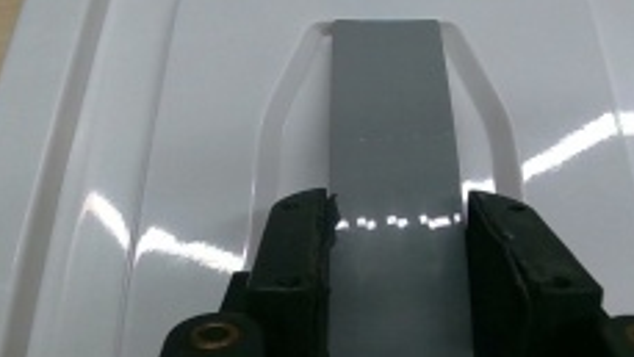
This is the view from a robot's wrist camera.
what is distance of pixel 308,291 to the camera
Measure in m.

0.072 m

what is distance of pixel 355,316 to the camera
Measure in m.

0.090 m

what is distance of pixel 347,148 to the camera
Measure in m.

0.103 m

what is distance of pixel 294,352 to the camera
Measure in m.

0.072 m

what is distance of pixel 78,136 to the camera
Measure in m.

0.147 m

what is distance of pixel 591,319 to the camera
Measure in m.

0.069 m

